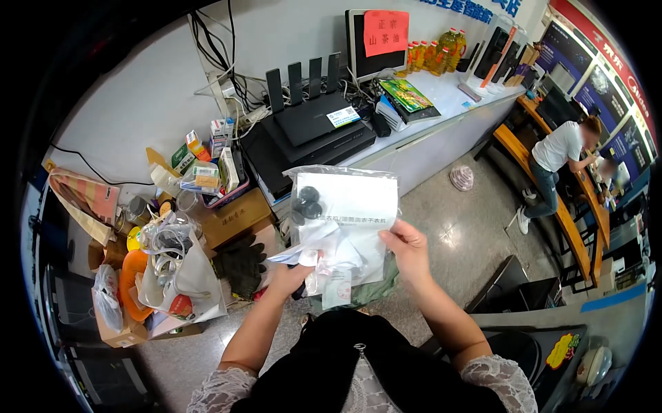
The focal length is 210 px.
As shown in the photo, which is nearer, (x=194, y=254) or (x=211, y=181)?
(x=194, y=254)

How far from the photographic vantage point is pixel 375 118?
726 mm

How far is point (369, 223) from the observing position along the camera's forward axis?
1.056 feet

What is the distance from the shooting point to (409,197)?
5.241ft

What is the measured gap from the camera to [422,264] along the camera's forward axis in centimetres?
31.3

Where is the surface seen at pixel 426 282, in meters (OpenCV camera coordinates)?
(0.135, 0.112, 0.309)

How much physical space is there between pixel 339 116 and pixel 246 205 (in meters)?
0.394

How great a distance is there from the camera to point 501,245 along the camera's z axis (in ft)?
4.665

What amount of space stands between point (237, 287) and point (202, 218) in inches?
10.56

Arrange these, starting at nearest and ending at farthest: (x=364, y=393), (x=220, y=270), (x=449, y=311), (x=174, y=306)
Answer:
(x=364, y=393), (x=449, y=311), (x=174, y=306), (x=220, y=270)

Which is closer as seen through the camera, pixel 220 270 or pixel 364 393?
pixel 364 393

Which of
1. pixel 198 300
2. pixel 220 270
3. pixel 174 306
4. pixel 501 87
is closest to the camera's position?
pixel 174 306

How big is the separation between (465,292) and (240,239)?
144.9 cm

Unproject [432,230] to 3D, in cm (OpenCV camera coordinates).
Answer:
(68.5, 13.7, 149.7)

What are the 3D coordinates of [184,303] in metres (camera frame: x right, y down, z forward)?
(-0.399, 0.229, 0.387)

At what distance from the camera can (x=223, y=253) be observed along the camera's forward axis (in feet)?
1.945

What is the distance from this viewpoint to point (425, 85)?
1.225 meters

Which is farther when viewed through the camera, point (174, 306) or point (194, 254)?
point (194, 254)

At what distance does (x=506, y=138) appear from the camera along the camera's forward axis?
4.380 feet

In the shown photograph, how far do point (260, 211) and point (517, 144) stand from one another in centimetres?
204.0

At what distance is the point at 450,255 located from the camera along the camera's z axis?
142.5 centimetres

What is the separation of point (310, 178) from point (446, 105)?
4.755ft

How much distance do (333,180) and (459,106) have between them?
1.361 metres
